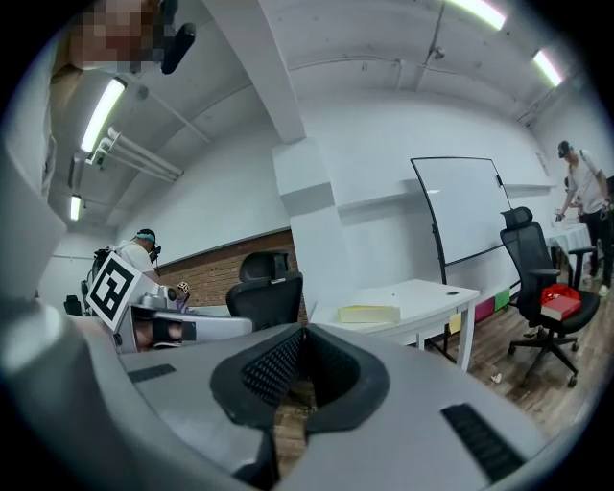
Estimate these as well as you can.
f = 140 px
In camera coordinates, the spot at pixel (320, 190) has a depth of 105.7 centimetres.
The distance from the camera to the spot at pixel (282, 172) is 109.3 centimetres.
The camera is separated from the spot at pixel (422, 310) by 46.8 centimetres.
Relative to the camera, the spot at pixel (206, 148) is deeper than the spot at pixel (371, 249) by 39.2 centimetres.
The range from the camera to the spot at pixel (313, 318) is 67.2 centimetres.
By my estimate, the spot at pixel (229, 242) is 137.3 centimetres from the camera.
